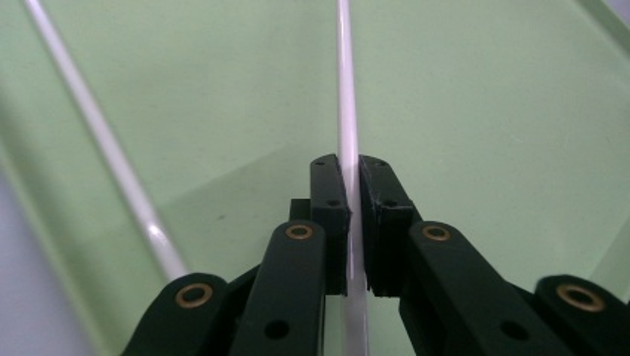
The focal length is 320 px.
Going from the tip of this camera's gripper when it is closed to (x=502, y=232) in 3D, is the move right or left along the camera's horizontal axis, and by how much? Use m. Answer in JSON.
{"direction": "right", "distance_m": 0.081}

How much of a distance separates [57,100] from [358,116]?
0.116 m

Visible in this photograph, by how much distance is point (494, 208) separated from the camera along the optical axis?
0.158 meters

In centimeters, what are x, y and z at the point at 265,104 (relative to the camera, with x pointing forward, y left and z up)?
(13.6, 2.1, 3.1)

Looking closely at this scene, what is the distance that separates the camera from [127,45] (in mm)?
126

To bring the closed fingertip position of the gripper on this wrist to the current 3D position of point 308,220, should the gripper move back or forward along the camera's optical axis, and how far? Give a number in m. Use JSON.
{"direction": "back", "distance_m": 0.036}

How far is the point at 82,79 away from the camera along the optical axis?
0.377ft

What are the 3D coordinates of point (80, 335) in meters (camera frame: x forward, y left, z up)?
(0.093, 0.068, -0.046)

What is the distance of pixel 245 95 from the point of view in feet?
0.443

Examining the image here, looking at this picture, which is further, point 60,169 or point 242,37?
point 242,37

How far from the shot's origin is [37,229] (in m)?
0.099

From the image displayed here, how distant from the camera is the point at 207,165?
0.119 meters

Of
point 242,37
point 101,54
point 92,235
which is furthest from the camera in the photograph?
point 242,37

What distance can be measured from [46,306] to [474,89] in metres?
0.211

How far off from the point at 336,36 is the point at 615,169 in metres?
0.195

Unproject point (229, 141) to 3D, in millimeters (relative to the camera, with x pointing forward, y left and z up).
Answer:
(125, 33, 14)

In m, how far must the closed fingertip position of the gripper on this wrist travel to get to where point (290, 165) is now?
0.028

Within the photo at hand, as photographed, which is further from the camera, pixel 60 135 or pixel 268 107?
pixel 268 107

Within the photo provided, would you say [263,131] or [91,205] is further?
[263,131]

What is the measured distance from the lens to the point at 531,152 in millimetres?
182

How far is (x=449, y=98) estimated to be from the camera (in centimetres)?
17.4

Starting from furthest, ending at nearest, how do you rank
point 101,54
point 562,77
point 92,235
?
point 562,77
point 101,54
point 92,235

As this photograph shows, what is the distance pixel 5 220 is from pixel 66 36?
0.228ft

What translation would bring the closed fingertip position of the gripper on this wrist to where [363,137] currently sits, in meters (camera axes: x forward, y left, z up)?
(0.033, -0.012, 0.026)

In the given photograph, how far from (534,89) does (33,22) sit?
0.257 m

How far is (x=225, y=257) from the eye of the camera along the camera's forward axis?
0.361 ft

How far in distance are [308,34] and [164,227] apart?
0.112 m
